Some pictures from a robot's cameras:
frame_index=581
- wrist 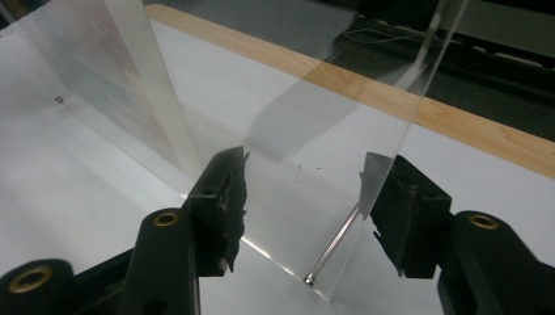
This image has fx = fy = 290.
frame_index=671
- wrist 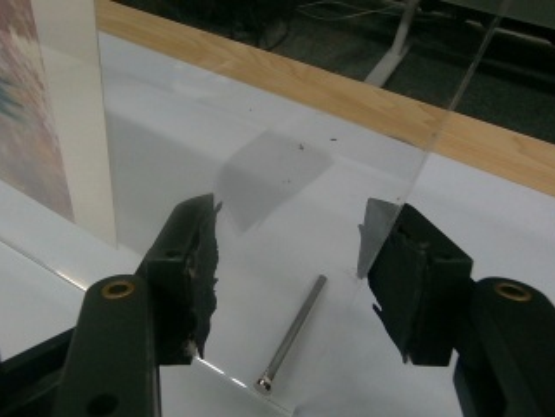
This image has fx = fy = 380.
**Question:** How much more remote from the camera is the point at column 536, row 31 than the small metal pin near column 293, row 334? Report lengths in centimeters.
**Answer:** 149.4

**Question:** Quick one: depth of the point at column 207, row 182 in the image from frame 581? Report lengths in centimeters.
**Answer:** 8.0

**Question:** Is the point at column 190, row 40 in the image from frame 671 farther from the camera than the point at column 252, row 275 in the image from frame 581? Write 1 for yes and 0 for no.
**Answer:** 1

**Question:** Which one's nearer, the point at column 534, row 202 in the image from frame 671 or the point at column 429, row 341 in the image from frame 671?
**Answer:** point at column 429, row 341 in the image from frame 671

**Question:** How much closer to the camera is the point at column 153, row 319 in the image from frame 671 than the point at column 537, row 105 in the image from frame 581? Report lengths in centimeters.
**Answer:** 133.8

